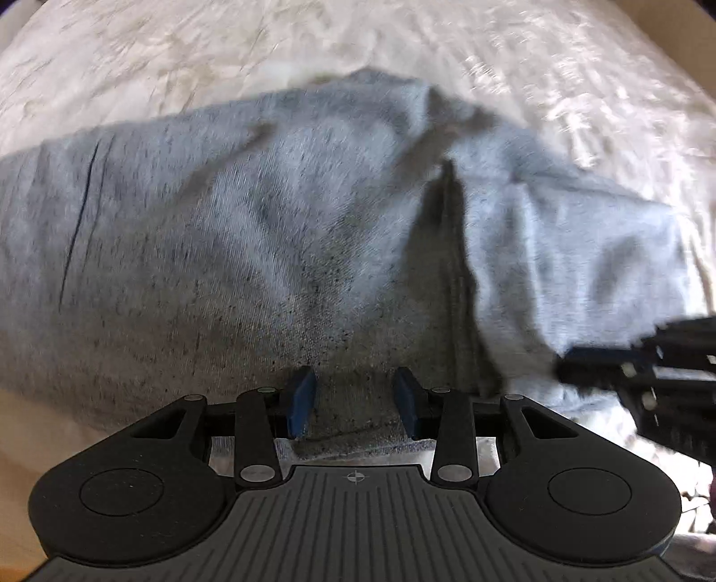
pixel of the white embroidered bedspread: 179,58
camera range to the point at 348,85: 0.199 m
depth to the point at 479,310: 0.153 m
